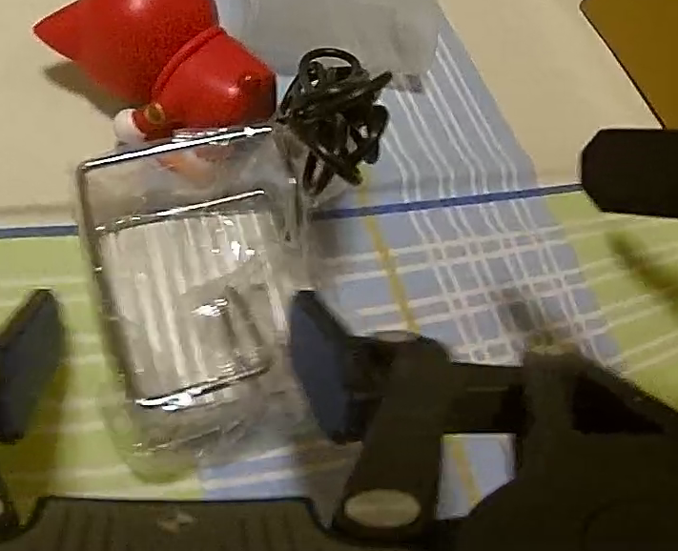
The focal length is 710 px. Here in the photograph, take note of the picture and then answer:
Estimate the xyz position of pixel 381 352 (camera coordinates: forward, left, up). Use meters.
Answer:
(0.112, -0.007, -0.012)

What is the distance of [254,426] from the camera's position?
0.540 ft

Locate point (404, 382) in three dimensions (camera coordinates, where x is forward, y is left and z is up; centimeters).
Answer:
(9.8, -0.9, -1.5)

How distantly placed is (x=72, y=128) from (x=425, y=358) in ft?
0.472

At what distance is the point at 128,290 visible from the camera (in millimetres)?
149

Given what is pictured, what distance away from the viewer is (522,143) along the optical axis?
26.9 centimetres

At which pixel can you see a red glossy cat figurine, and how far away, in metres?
(160, 52), 0.189 metres

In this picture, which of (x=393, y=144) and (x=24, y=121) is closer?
(x=24, y=121)

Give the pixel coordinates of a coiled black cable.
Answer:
[332, 124]

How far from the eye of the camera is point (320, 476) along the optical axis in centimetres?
17.5

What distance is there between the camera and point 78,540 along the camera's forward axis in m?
0.059

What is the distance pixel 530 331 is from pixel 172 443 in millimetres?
121

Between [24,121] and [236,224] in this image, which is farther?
[24,121]

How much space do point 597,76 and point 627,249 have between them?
0.334 ft

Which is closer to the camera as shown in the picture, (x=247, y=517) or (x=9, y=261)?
(x=247, y=517)

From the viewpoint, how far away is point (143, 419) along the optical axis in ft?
0.458

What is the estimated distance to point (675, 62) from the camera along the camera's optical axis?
297mm

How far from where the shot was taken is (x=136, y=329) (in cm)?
14.5

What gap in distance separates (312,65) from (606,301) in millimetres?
130

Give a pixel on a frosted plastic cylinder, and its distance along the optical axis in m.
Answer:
(332, 10), 0.233 m
